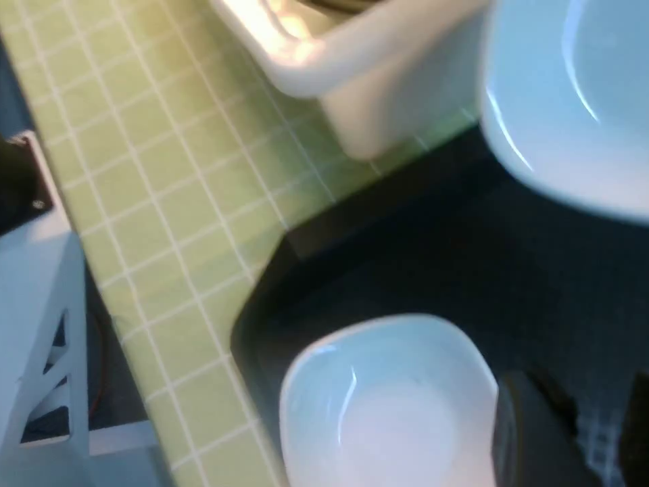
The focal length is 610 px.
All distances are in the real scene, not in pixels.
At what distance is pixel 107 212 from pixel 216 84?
0.436 feet

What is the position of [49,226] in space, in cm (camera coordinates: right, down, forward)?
(-21.1, -1.3, 48.6)

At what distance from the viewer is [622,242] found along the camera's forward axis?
381 millimetres

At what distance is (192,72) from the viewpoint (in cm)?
51.1

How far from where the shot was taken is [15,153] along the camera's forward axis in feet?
1.59

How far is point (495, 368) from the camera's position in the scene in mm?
367

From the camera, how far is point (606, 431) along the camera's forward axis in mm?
340

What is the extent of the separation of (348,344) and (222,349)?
0.304 ft

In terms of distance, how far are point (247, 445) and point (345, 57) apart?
0.24 metres

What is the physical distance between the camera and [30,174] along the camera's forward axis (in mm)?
493

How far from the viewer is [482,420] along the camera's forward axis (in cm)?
34.7

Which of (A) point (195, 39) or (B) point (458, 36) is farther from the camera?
(A) point (195, 39)

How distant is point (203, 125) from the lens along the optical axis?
1.601 feet

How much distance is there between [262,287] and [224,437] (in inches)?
3.80

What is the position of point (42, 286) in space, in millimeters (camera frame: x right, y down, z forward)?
(-216, 33, 484)

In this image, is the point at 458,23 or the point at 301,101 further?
the point at 301,101

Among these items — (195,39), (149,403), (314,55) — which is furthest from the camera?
(195,39)

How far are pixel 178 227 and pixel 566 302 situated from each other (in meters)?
0.27

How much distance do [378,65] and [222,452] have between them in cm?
24.9

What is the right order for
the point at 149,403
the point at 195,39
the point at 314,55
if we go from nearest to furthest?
the point at 314,55, the point at 149,403, the point at 195,39

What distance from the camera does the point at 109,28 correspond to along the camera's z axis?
548 mm

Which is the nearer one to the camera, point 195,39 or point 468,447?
point 468,447

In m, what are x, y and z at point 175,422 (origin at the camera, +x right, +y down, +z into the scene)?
(-0.095, 0.115, 0.398)
